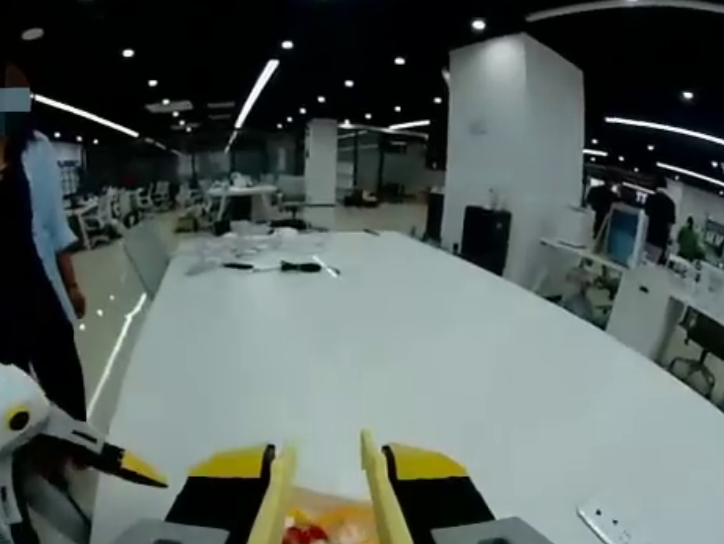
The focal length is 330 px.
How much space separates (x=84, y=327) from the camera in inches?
85.79

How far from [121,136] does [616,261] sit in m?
7.278

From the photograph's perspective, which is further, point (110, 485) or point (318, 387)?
point (318, 387)

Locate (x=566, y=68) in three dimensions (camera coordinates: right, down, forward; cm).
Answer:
(195.0, -194.1, 224.0)

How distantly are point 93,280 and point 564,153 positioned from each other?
17.793 feet

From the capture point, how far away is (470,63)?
2.642 meters

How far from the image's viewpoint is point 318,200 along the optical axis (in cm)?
581.9

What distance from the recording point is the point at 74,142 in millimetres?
4059

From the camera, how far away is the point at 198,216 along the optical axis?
5120 millimetres

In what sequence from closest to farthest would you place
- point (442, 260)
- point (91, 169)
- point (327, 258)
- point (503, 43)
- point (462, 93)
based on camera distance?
point (327, 258)
point (442, 260)
point (503, 43)
point (462, 93)
point (91, 169)

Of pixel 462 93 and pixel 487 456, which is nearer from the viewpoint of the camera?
pixel 487 456

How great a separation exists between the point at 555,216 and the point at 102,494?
3266 mm

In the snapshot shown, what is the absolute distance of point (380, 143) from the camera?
5637mm

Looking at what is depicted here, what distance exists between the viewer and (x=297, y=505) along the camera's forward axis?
29.2 centimetres

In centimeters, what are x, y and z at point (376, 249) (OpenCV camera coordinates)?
(6.4, -10.3, 149.6)

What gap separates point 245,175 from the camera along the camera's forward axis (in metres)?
5.684

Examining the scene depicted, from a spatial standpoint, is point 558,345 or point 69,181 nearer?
point 558,345

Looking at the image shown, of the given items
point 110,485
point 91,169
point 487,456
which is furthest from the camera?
point 91,169

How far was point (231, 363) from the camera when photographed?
57.2cm

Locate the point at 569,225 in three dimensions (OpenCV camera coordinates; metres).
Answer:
(1.579, -0.381, 2.156)

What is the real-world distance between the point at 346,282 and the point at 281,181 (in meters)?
5.302

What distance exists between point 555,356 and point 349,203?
17.724ft

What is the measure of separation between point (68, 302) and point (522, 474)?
1237 mm
